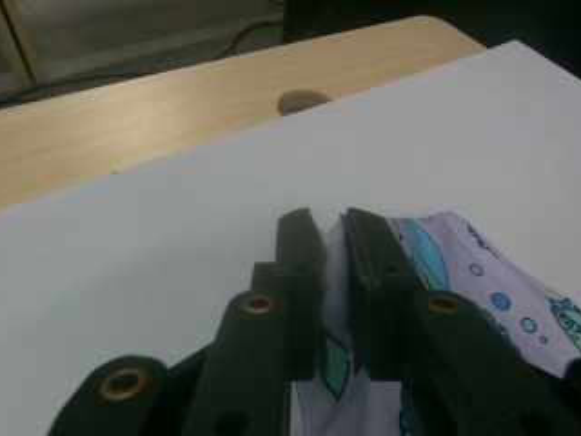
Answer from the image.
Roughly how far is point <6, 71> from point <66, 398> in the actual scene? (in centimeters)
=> 144.7 cm.
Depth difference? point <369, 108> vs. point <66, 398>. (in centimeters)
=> 13.8 cm.
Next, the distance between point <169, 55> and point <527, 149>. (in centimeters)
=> 140.9 cm.
